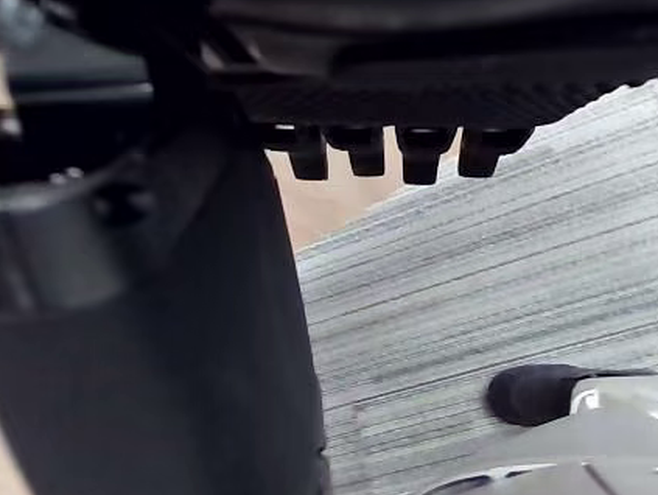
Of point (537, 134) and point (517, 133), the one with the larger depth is point (537, 134).
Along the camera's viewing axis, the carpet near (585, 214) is 54.8 cm out.
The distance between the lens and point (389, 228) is 65.8 cm.
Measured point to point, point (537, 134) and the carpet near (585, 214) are 12.6 cm apart.
